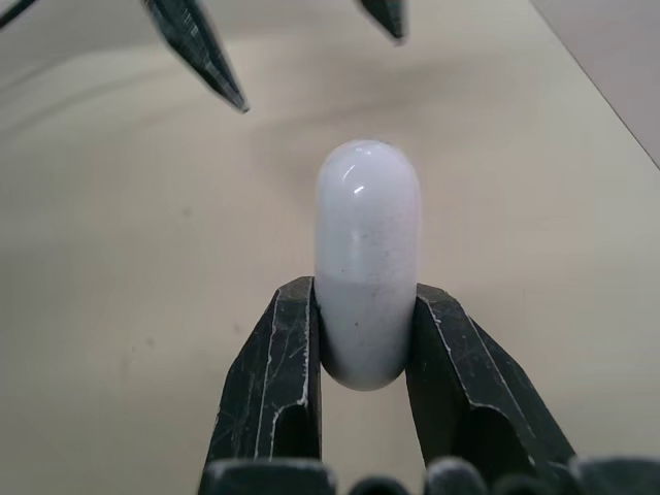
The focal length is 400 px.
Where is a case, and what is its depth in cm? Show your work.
Location: (366, 258)
Opposite edges: (315, 263), (418, 267)
Size in the image = √((418 − 315)² + (267 − 263)²) = 103 px
True size ≈ 2.0 cm
Depth = focal length × true size ÷ size in the image = 400 × 2.0 ÷ 103 = 7.8 cm
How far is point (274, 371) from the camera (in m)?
0.062
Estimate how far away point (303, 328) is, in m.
0.068
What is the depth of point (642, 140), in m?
0.240
